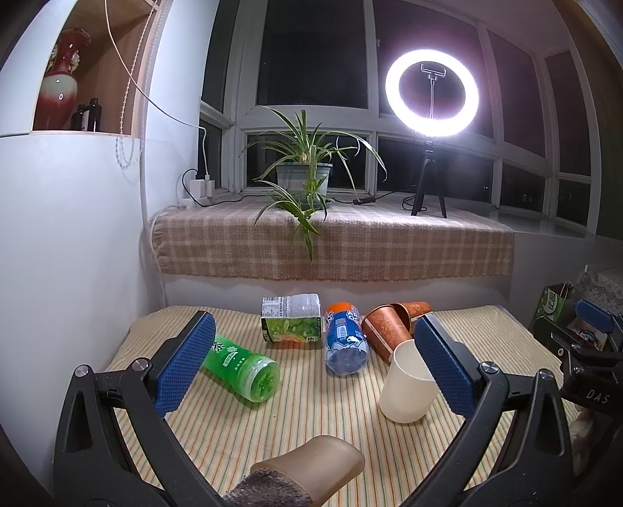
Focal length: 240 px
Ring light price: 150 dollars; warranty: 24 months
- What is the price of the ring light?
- The ring light costs 150 dollars.
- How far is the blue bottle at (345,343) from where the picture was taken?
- 30.9 centimeters
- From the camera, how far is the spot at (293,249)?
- 48.9 centimeters
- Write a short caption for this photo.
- A gripper hovers over bottles and cups on a striped cloth near a window ledge.
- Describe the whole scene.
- A gripper with blue pads reaches over a striped cloth holding bottles, cups and a printed package. Behind it, a leafy potted plant and a lit ring light on a tripod stand on a ledge covered with a checked cloth. The windows behind the ledge are dark.
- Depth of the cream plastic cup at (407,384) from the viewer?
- 21.1 centimeters
